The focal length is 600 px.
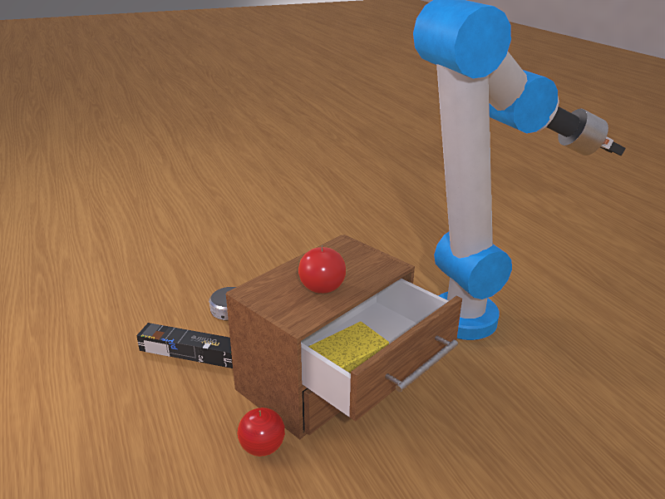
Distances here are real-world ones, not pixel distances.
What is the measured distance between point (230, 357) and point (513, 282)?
68.8 cm

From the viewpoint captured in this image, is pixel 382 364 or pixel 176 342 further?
pixel 176 342

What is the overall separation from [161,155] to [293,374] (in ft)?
4.575

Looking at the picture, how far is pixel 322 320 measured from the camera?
922mm

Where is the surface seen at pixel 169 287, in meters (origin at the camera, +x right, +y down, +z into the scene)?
(-0.375, 0.087, 1.374)

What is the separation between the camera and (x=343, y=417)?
1.028 metres

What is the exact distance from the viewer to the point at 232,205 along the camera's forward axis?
175.4 centimetres

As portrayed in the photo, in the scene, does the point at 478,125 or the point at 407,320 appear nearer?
the point at 478,125

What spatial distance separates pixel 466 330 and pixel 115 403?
674 mm

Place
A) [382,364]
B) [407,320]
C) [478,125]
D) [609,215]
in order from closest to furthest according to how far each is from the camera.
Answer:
1. [382,364]
2. [478,125]
3. [407,320]
4. [609,215]

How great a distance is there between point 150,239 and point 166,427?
0.681m

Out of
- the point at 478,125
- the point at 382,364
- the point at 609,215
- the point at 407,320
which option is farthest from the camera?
the point at 609,215

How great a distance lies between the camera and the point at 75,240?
5.119ft

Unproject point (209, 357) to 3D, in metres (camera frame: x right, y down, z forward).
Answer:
(-0.234, 0.204, 1.135)

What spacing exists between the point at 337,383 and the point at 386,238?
0.759 meters

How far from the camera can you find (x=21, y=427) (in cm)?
100.4

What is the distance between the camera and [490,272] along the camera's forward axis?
115.0cm

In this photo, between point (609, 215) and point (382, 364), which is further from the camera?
point (609, 215)

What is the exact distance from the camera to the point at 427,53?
0.962 meters

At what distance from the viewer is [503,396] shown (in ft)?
3.530

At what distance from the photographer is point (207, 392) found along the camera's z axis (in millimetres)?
1077

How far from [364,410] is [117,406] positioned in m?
0.456

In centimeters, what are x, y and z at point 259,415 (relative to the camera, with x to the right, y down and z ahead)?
(-11.3, 25.9, 93.4)
